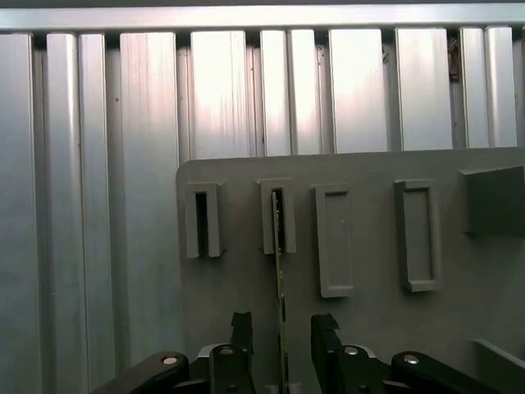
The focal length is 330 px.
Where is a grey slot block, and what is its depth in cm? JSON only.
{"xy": [332, 197], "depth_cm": 16.8}
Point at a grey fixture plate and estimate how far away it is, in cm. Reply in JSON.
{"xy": [467, 295], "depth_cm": 18.0}
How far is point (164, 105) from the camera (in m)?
0.183
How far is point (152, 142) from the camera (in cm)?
18.2
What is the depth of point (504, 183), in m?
0.154
